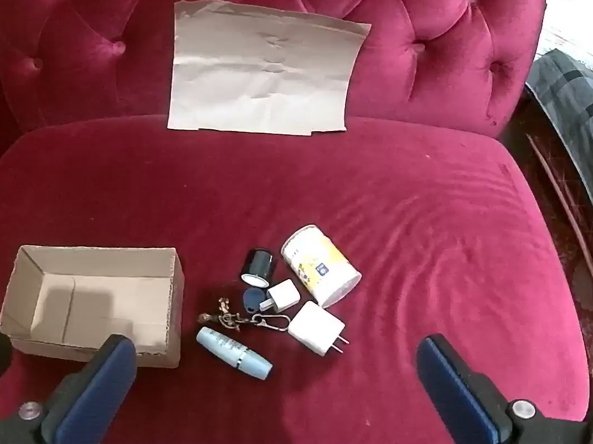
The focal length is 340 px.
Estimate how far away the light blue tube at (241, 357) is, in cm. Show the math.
Physical size ≈ 9.0 cm
Edges: (197, 333), (269, 373)
Size in pixels = sqrt((269 - 197)^2 + (373 - 333)^2) = 82 px
Depth = focal length * physical size / size in pixels = 340 * 9.0 / 82 = 37.3 cm
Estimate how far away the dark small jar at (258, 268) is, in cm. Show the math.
Physical size ≈ 4.7 cm
Edges: (253, 286), (265, 249)
Size in pixels = sqrt((265 - 253)^2 + (286 - 249)^2) = 39 px
Depth = focal length * physical size / size in pixels = 340 * 4.7 / 39 = 41.0 cm
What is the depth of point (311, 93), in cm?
56.9
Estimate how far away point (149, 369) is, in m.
0.35
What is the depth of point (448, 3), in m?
0.44
